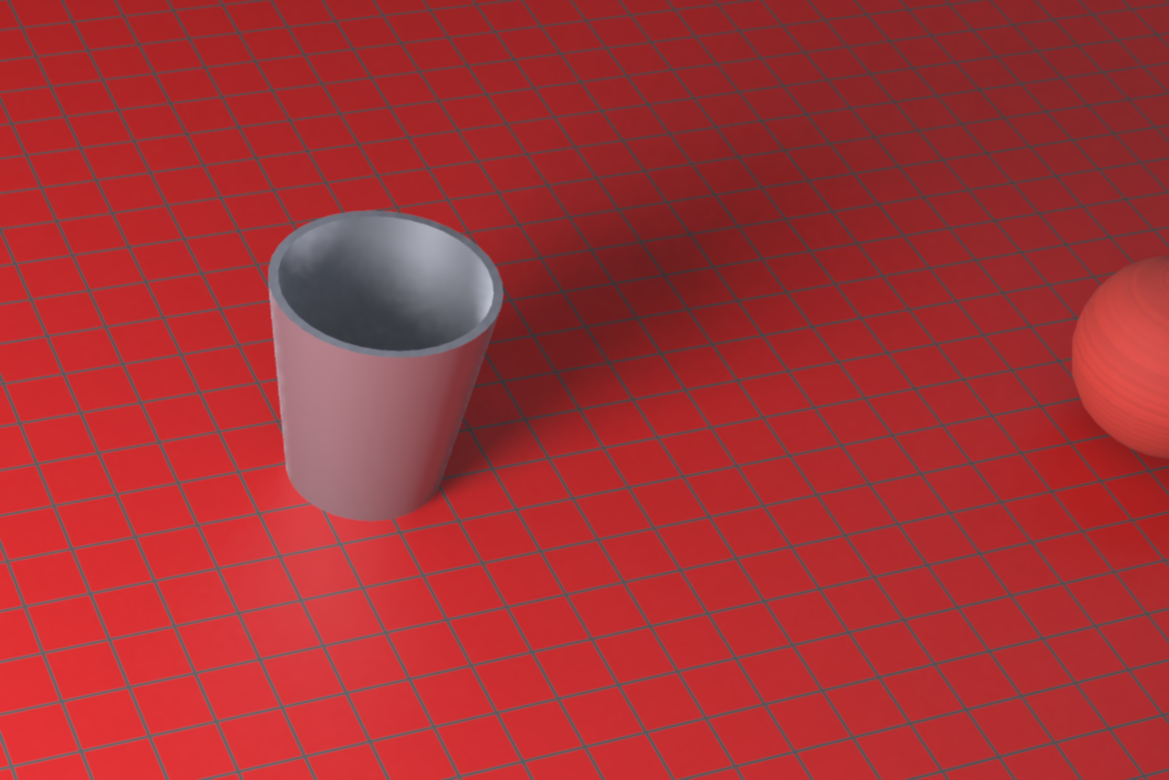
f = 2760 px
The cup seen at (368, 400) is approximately 6.3cm in width.
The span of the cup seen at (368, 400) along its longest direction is 9.4cm.
